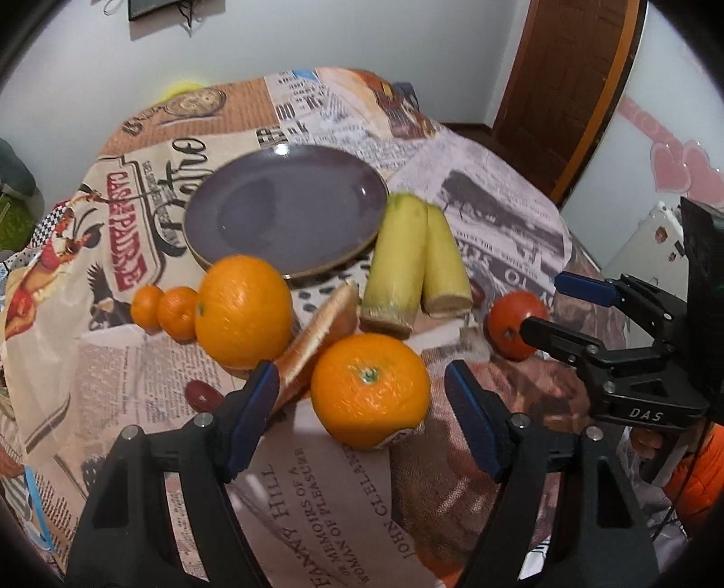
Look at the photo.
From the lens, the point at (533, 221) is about 29.2 centimeters away.
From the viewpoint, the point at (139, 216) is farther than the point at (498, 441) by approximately 17.5 centimeters.
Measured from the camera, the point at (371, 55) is 106.1 centimeters away.
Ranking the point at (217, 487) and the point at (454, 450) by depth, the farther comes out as the point at (454, 450).
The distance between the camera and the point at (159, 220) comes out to 22.8 centimeters.
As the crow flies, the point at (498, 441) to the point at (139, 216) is 36.7 centimeters.
